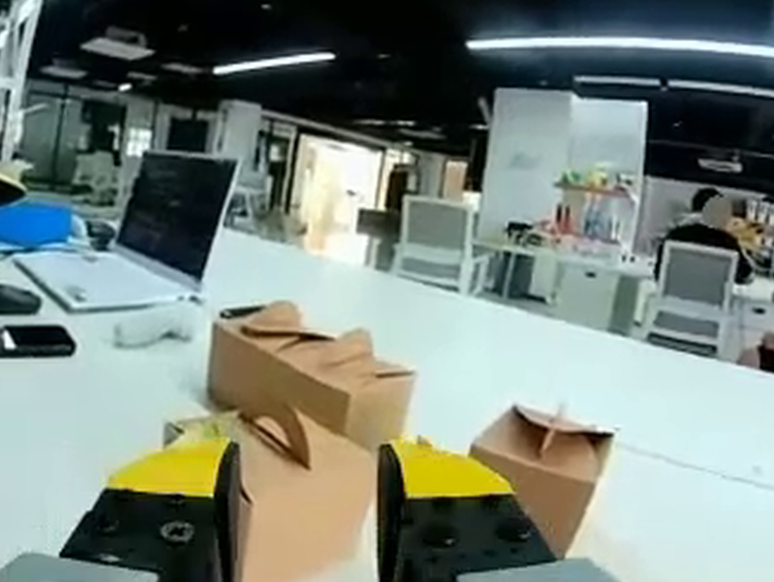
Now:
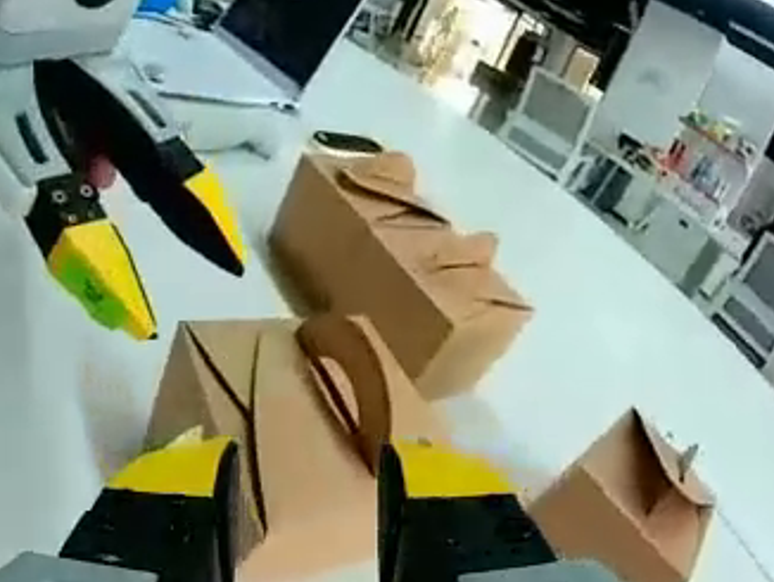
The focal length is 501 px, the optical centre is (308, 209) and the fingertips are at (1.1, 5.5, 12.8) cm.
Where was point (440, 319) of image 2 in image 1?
[339, 394]
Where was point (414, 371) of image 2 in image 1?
[338, 431]
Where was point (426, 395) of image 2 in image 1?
[358, 443]
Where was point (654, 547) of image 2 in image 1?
[553, 473]
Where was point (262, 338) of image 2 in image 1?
[216, 421]
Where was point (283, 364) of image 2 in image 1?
[234, 429]
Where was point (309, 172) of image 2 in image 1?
[220, 334]
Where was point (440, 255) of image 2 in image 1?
[328, 356]
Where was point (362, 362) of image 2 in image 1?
[288, 420]
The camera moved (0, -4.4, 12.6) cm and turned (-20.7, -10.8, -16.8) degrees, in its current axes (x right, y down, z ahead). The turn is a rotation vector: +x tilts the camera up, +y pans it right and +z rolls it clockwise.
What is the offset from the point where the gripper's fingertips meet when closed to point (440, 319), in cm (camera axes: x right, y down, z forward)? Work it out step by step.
Match in image 1: (339, 394)
Lens distortion: too large to triangulate
Depth ≈ 27.1 cm
Right of the camera ≈ 7.5 cm
Down from the camera ≈ 6.2 cm
From the fingertips = (right, down, depth) - fingertips = (7.5, 6.2, 27.1) - (1.1, 5.5, 12.8) = (6.4, 0.7, 14.3) cm
If I closed now, would that point be between the fingertips? no
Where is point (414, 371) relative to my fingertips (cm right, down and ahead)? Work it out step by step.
Match in image 1: (338, 431)
Lens distortion: too large to triangulate
Depth ≈ 28.4 cm
Right of the camera ≈ 6.4 cm
Down from the camera ≈ 9.7 cm
From the fingertips = (right, down, depth) - fingertips = (6.4, 9.7, 28.4) - (1.1, 5.5, 12.8) = (5.3, 4.2, 15.6) cm
If I closed now, would that point be between the fingertips? no
